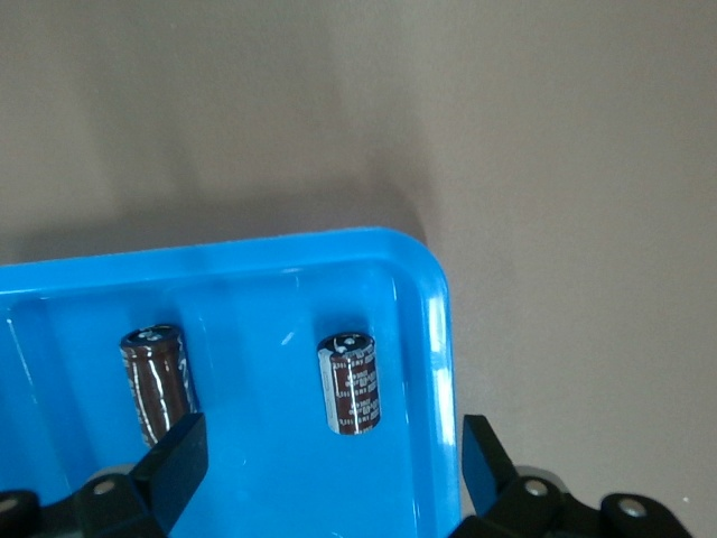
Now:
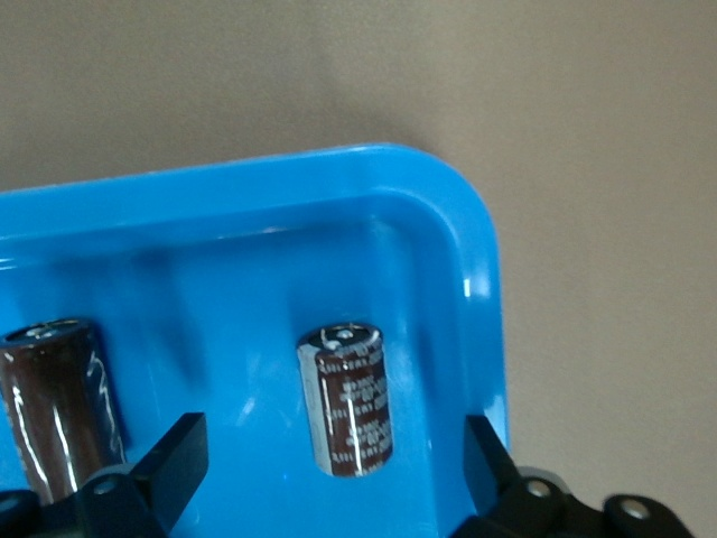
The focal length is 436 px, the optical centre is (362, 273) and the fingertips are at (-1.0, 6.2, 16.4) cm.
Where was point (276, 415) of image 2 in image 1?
[301, 391]
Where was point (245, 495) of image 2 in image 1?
[278, 446]
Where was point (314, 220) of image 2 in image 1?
[327, 267]
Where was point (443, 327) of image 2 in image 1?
[414, 340]
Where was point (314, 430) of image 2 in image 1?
[327, 404]
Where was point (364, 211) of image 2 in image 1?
[361, 264]
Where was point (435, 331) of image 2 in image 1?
[410, 342]
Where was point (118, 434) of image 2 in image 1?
[193, 403]
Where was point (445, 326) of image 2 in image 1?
[415, 340]
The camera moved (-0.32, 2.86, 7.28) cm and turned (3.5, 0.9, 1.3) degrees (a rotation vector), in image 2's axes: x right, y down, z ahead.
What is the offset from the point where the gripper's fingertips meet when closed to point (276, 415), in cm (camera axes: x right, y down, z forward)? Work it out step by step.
In image 1: (301, 391)
Lens distortion: small
Without the rotation = (301, 391) rotated by (-3.5, -0.9, -1.3) degrees = (296, 422)
Disparity in x = 296 - 276 = 20 px
Pixels from centre = 296 - 362 = -66 px
Depth = (focal length * move right - pixels from centre * move ahead) / disparity = (436 * (-0.32) - (-66) * 7.28) / 20 = (-139.52 - (-480.48)) / 20 = 340.96 / 20 = 17.0 cm
Right of the camera = (x - centre x) * depth / focal length = (276 - 362) * 17.0 / 436 = -3.4 cm
Down from the camera = (y - centre y) * depth / focal length = (415 - 273) * 17.0 / 436 = 5.5 cm
From the fingertips = (right, down, depth) - fingertips = (-3.4, 5.5, 17.0) - (-1.0, 6.2, 16.4) = (-2.4, -0.7, 0.6) cm
Between the fingers? maybe
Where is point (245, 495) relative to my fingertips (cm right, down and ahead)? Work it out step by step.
In image 1: (278, 446)
Lens distortion: small
Without the rotation = (278, 446) rotated by (-3.5, -0.9, -1.3) degrees = (273, 480)
Disparity in x = 273 - 245 = 28 px
Pixels from centre = 273 - 362 = -89 px
Depth = (focal length * move right - pixels from centre * move ahead) / disparity = (436 * (-0.32) - (-89) * 7.28) / 28 = (-139.52 - (-647.92)) / 28 = 508.4 / 28 = 18.2 cm
Right of the camera = (x - centre x) * depth / focal length = (245 - 362) * 18.2 / 436 = -4.9 cm
Down from the camera = (y - centre y) * depth / focal length = (495 - 273) * 18.2 / 436 = 9.3 cm
From the fingertips = (right, down, depth) - fingertips = (-4.9, 9.3, 18.2) - (-1.0, 6.2, 16.4) = (-3.9, 3.1, 1.8) cm
Between the fingers? no
